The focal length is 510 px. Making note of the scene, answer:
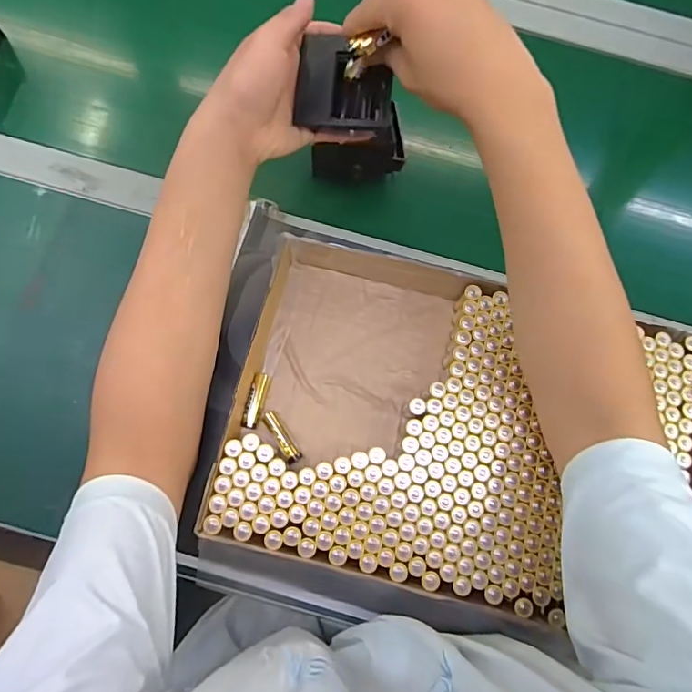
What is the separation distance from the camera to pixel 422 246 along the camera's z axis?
0.565m

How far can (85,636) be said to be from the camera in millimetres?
274

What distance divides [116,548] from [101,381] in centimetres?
12.3

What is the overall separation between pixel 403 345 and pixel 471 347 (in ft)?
0.239

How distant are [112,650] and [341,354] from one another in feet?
0.907

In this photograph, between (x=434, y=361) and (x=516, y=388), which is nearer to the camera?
(x=516, y=388)

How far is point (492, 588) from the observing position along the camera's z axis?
0.384 metres

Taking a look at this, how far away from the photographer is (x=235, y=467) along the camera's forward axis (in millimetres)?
399

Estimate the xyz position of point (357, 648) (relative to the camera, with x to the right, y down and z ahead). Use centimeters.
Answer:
(0.9, 22.5, 38.1)

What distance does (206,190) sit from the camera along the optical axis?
369mm

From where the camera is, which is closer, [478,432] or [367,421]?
[478,432]

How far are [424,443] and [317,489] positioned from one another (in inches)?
3.64

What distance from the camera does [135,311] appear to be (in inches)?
14.71

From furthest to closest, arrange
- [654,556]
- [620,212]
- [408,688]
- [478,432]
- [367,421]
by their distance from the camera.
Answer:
[620,212]
[367,421]
[478,432]
[408,688]
[654,556]

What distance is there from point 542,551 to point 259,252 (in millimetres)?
358

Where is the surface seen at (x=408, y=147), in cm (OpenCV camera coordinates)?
(6.8, -21.2, 53.5)

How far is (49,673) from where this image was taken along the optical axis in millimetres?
259

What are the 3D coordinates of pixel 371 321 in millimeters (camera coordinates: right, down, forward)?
(26, -23, 480)

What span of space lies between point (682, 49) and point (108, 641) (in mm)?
804

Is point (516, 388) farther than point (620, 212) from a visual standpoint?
No

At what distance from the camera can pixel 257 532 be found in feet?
1.280

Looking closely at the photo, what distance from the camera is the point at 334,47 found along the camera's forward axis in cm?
41.1

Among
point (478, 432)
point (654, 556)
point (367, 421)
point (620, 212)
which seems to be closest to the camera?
point (654, 556)
